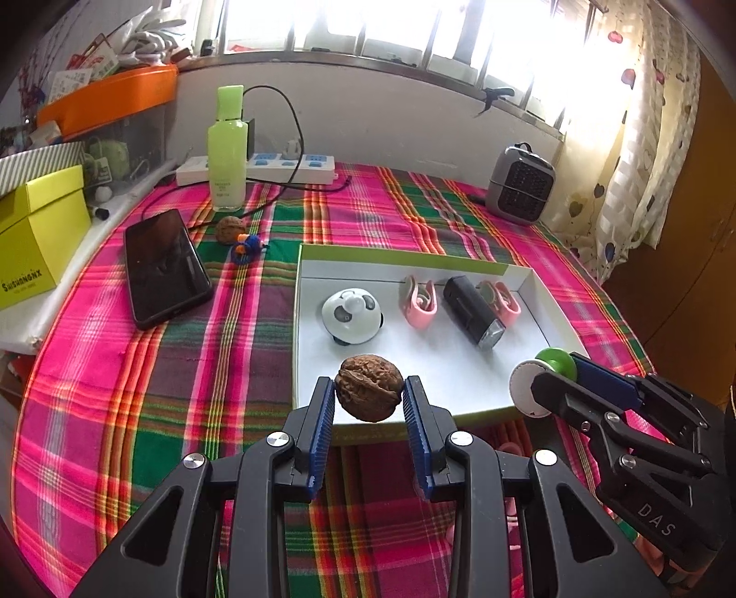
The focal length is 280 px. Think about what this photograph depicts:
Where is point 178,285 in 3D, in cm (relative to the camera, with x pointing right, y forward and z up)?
(-15.6, 19.5, 2.3)

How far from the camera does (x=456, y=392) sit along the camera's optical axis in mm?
189

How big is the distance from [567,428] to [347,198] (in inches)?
14.29

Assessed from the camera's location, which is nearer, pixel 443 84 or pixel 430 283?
pixel 430 283

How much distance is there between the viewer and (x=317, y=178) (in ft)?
1.239

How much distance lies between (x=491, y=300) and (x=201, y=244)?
0.295 metres

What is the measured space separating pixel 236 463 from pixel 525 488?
8.5cm

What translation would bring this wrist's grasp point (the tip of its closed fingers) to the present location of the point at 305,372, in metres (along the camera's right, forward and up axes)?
(-0.040, 0.047, -0.004)

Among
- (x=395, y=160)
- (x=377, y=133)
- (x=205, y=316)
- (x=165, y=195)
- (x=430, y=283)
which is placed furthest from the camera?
(x=395, y=160)

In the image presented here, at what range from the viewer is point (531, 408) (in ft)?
0.431

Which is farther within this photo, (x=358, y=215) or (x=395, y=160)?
(x=395, y=160)

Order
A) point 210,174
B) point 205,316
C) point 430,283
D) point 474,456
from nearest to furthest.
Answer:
point 474,456 → point 205,316 → point 430,283 → point 210,174

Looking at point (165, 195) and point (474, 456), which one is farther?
point (165, 195)

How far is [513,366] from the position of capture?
0.214 meters

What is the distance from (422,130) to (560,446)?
61.0cm

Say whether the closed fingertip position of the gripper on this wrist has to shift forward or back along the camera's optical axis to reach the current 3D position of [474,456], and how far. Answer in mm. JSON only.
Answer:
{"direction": "back", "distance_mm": 61}

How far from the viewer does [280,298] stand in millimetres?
218

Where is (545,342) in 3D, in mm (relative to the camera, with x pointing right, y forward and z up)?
(177, 242, -30)

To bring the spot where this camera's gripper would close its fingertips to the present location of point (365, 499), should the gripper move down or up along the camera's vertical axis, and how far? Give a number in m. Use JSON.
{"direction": "down", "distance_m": 0.068}

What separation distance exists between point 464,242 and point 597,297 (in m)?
0.253

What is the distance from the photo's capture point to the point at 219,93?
0.653 feet

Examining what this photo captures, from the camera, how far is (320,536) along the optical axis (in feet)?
0.372

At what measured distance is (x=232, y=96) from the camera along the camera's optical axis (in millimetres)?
207

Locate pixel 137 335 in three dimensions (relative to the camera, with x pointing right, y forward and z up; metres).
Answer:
(-0.179, 0.166, -0.017)

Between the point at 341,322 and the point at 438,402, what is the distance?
0.283 feet

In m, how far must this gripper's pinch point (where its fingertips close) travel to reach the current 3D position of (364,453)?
0.051

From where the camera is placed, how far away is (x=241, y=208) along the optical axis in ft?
1.013
